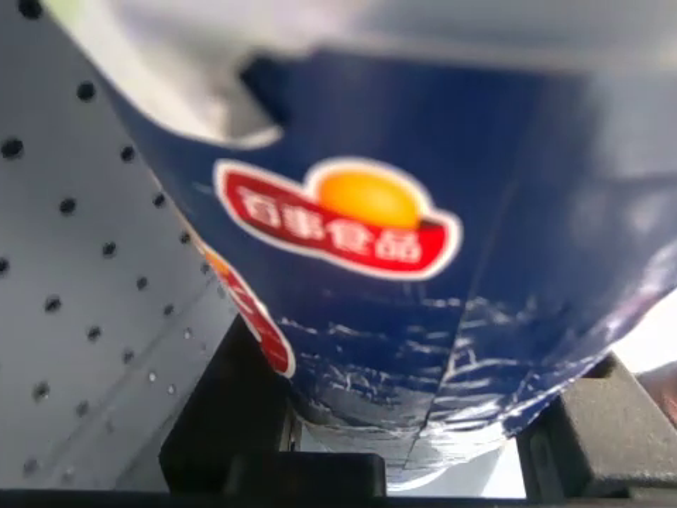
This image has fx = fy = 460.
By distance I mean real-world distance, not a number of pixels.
The point at column 47, row 319 and the point at column 179, row 315 are 2.6 inches apart.
The picture puts the point at column 98, row 322 at a depth of 6.8 inches.
Between the point at column 169, row 299 and the point at column 2, row 353, the one closer to the camera is the point at column 2, row 353.
From the point at column 2, row 353 to the point at column 141, row 474 it is 4.9 inches.
Taking depth into account, the point at column 169, row 299 and the point at column 110, row 161 are 3.0 inches apart.
The point at column 110, row 161 sits 5.8 inches from the camera.
From the lens, the point at column 179, row 315 is about 8.5 inches away.
The scene depth at the point at column 141, row 474 is 9.4 inches.
